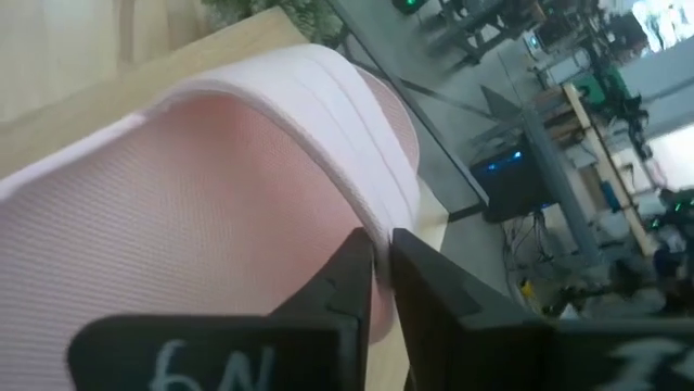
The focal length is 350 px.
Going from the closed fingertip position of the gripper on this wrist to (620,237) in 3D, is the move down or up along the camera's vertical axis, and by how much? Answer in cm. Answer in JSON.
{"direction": "down", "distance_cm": 29.8}

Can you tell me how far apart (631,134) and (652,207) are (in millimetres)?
616

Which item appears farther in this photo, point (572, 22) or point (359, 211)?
point (572, 22)

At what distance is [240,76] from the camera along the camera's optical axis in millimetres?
96

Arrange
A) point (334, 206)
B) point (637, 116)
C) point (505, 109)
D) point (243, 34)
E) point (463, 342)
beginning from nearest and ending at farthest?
1. point (463, 342)
2. point (334, 206)
3. point (243, 34)
4. point (637, 116)
5. point (505, 109)

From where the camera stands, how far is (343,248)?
9.2 cm

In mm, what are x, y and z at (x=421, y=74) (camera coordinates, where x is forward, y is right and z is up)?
(2887, 613, 981)

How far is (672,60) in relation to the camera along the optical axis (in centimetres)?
269.9

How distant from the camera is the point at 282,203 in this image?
15.5 centimetres

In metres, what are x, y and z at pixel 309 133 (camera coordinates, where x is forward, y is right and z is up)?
(0.094, -0.010, 0.016)

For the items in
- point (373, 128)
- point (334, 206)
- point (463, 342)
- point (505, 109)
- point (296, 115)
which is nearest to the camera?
point (463, 342)

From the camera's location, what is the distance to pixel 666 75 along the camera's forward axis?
2.72m

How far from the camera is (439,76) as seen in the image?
313.1cm

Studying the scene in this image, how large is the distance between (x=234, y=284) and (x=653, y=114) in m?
3.68

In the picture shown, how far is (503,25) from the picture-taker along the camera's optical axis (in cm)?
333.6

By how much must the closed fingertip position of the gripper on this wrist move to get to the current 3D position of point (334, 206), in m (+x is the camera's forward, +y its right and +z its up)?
(0.046, -0.016, 0.013)

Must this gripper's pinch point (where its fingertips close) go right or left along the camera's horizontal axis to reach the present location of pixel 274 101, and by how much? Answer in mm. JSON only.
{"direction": "left", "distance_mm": 29}

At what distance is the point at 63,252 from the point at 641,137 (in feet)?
11.30

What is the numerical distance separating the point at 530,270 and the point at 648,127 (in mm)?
1496

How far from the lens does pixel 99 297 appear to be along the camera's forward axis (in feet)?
0.35

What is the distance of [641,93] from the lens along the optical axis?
110.34 inches

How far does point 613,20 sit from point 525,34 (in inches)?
26.42

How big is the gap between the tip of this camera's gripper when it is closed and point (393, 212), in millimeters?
14

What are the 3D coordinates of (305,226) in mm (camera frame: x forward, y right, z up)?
(156, -18, -14)

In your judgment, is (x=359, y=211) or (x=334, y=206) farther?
(x=334, y=206)

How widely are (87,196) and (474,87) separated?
156.56 inches

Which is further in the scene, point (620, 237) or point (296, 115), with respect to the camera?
point (620, 237)
